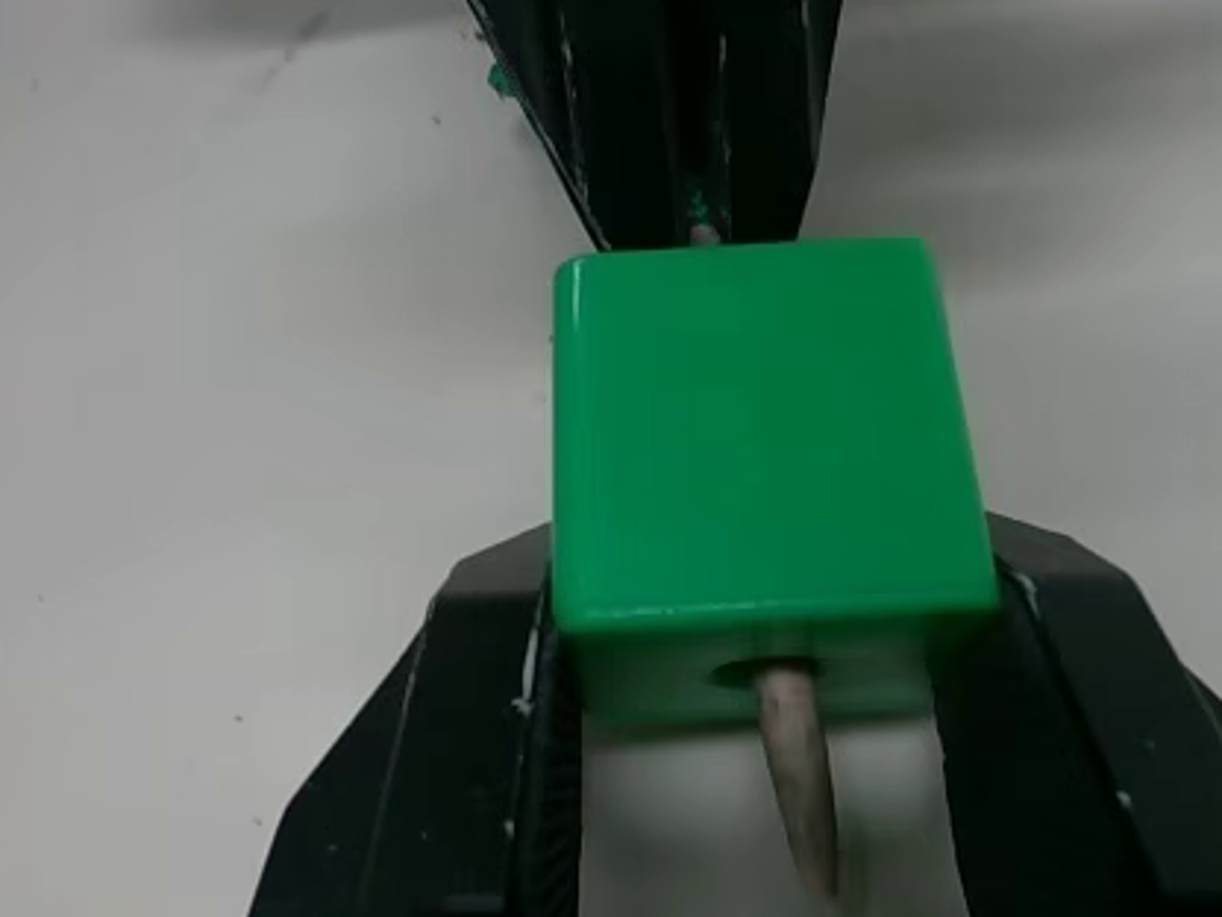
Q1. What does the lime green block at (765, 474) measure across in metres? Reply in plain English.
A1. The physical width of the lime green block at (765, 474) comes out to 0.027m.

